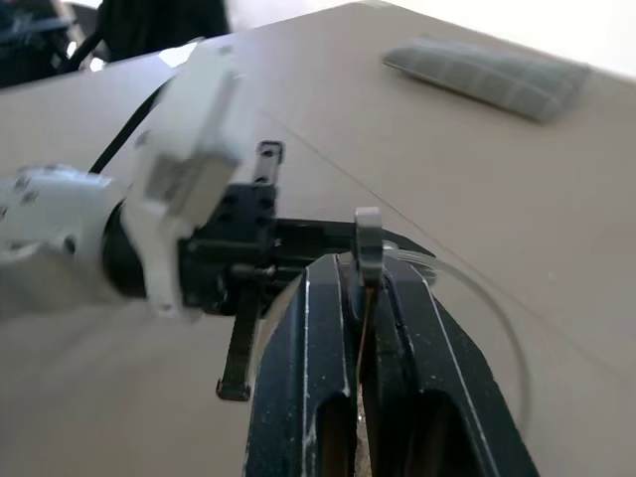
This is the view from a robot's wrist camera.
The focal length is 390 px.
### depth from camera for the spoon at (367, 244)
From where the picture was taken, the spoon at (367, 244) is about 68 mm away.

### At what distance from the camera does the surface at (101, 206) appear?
The estimated depth of the surface at (101, 206) from the camera is 162 mm.

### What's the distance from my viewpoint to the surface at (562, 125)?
From the lens, the surface at (562, 125) is about 405 mm away.

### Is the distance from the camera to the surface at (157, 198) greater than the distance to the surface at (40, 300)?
No.

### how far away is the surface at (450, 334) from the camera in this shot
In camera coordinates, the surface at (450, 334) has a depth of 66 mm.

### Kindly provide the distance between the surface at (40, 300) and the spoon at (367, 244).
The estimated distance from the spoon at (367, 244) to the surface at (40, 300) is 164 mm.

